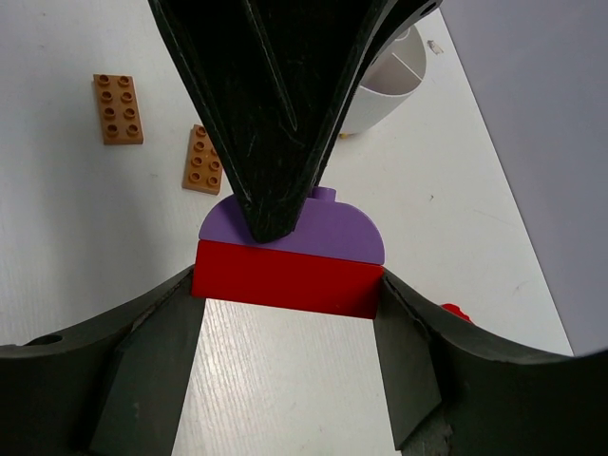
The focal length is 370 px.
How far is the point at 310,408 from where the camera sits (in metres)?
0.328

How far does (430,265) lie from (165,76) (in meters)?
0.352

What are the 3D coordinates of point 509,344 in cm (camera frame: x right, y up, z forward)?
(4.2, -2.3, 7.6)

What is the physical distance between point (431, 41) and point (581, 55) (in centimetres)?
20.4

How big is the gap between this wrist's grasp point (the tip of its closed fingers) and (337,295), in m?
0.028

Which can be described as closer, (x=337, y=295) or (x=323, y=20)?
(x=323, y=20)

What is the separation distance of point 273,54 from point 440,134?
1.536 ft

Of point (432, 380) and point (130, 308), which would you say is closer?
point (432, 380)

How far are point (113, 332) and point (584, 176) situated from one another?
1.865ft

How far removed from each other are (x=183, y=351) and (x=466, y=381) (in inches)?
3.51

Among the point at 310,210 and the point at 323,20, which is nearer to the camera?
the point at 323,20

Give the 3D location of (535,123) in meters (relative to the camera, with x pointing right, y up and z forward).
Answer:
(0.323, 0.154, 0.514)

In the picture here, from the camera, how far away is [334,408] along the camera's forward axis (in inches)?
13.31

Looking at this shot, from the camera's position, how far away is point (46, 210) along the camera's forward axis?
0.282 metres

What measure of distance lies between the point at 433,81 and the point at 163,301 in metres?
0.557

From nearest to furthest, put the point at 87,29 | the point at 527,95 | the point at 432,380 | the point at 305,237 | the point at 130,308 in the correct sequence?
the point at 432,380, the point at 130,308, the point at 305,237, the point at 87,29, the point at 527,95

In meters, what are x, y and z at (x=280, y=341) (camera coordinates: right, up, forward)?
(-0.021, -0.097, 0.334)

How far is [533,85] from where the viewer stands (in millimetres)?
510

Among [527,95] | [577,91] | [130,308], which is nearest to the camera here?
[130,308]

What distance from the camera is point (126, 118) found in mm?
322

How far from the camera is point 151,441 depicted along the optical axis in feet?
0.313

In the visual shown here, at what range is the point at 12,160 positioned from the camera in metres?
0.282

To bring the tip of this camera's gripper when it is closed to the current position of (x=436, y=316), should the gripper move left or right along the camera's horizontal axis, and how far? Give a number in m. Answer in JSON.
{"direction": "right", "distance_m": 0.040}

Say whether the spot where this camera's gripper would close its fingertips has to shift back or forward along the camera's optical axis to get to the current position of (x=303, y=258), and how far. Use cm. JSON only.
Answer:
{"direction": "back", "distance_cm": 2.3}

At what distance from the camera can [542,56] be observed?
19.48 inches

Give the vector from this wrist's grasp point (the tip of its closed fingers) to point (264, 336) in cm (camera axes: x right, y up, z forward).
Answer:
(-2.9, -7.5, 17.9)

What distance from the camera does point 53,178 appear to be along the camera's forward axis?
0.291 m
